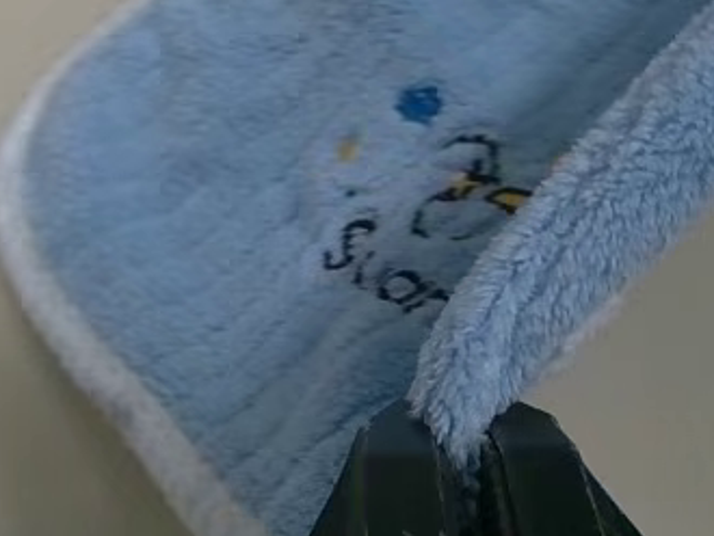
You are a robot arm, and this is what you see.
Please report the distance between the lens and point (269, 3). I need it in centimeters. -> approximately 18.1 cm
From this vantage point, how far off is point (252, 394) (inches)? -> approximately 5.6 in
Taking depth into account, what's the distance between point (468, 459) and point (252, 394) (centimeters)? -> approximately 6.9 cm
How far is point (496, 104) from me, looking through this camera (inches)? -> approximately 6.1 in
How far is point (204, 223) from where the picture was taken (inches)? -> approximately 6.5 in
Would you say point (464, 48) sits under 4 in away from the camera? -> no
